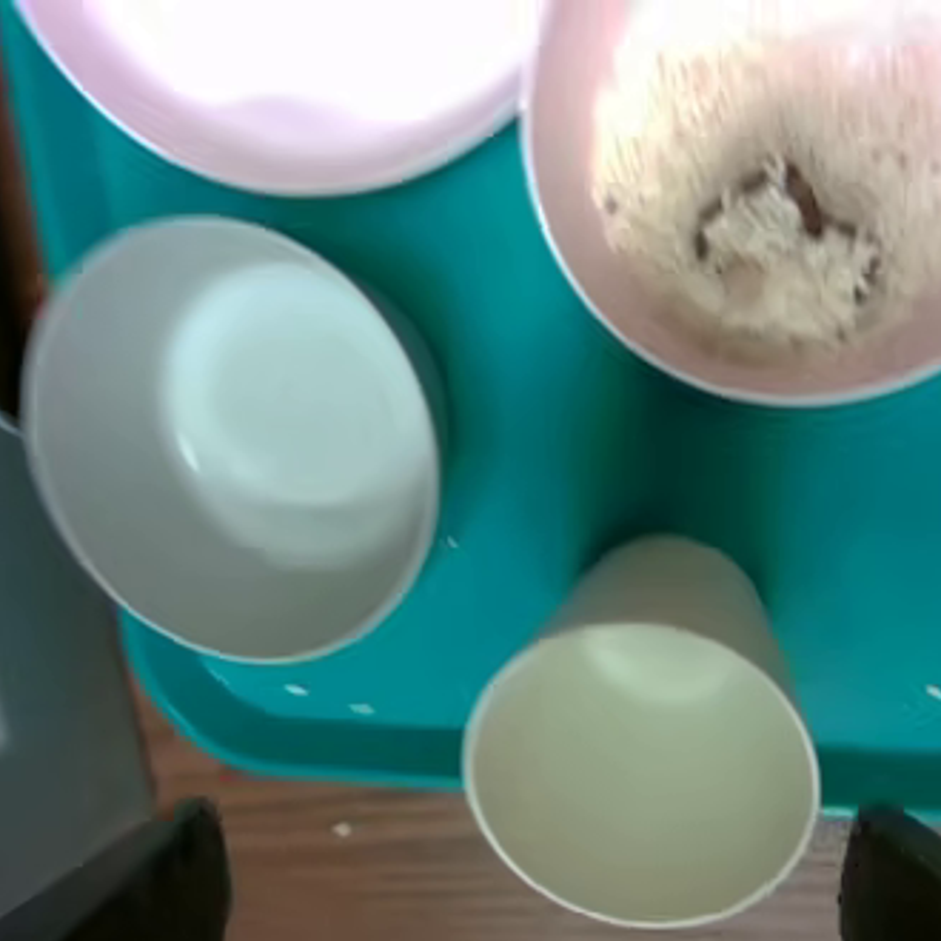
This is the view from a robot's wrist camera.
Suppose a sheet of paper hides the photo's left half. Would most of the white bowl at pixel (232, 429) be hidden? Answer in JSON.
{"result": "yes"}
If the camera pans right, does the white bowl at pixel (232, 429) leave the frame earlier or later than whatever is at the centre right now? Answer in JSON.
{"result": "earlier"}
